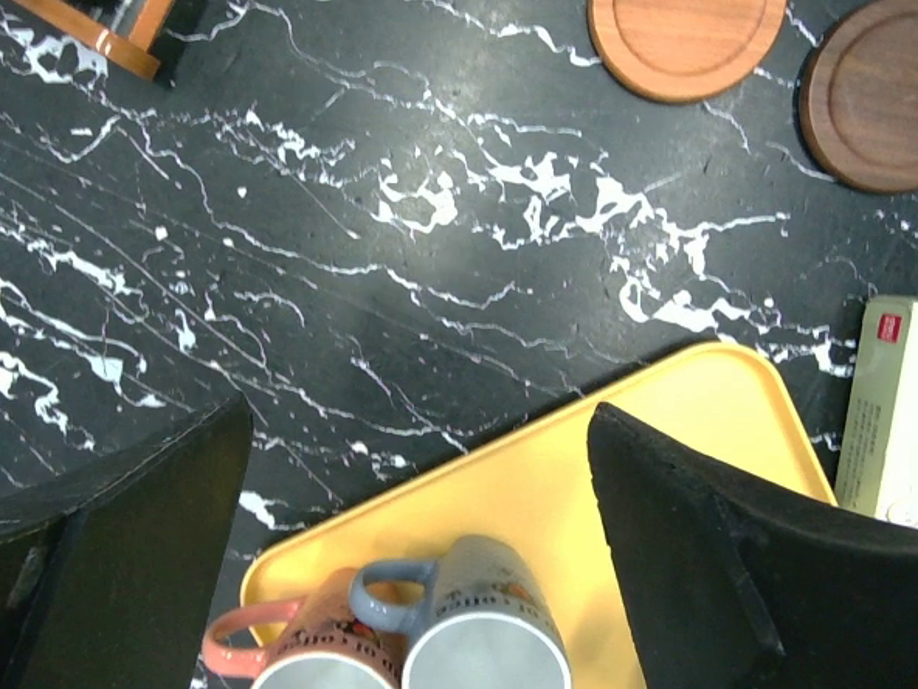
The answer for where the orange-brown coaster at column 679, row 28 is vertically in the image relative to the orange-brown cup at column 329, row 658 is up.
To line the orange-brown coaster at column 679, row 28 up with the gripper, the robot's other arm would have to move it in this image to the left.
The orange-brown coaster at column 679, row 28 is placed, relative to the orange-brown cup at column 329, row 658, to the right in this shot.
